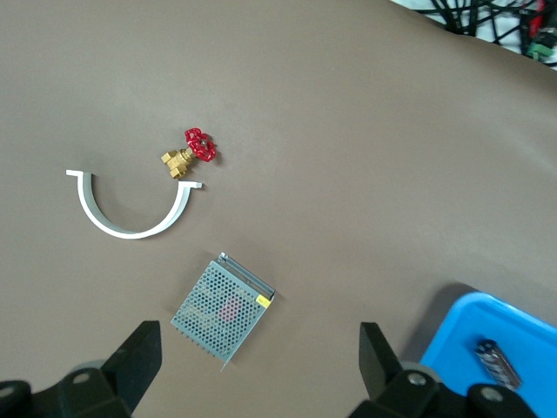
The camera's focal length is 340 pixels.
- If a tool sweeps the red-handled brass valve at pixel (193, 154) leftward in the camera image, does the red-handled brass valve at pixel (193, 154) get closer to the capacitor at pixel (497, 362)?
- No
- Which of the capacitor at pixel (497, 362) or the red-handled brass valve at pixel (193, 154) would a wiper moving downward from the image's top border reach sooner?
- The red-handled brass valve
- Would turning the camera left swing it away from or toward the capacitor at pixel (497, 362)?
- Away from
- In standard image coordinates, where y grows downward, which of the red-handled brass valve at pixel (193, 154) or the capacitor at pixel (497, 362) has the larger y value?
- The capacitor
